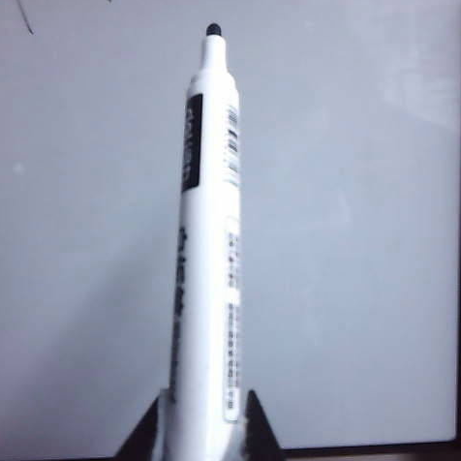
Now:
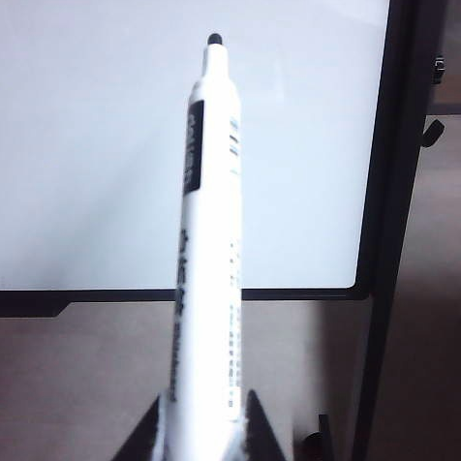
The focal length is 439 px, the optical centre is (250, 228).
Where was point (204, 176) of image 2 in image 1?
moved
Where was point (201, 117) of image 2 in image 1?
moved
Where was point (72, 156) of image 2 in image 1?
hidden
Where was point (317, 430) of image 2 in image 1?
out of view
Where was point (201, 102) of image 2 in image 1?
moved
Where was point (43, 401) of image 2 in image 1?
out of view
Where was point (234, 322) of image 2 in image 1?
on the gripper
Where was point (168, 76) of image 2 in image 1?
[283, 292]
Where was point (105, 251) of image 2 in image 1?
hidden
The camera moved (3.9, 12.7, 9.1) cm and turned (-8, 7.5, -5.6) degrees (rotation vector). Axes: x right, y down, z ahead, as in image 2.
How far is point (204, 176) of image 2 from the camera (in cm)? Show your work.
Same point in image 1: it moved, so can't triangulate
Depth by eye ≈ 10.4 cm
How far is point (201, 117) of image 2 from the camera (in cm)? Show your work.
Same point in image 1: it moved, so can't triangulate
Depth by eye ≈ 11.2 cm
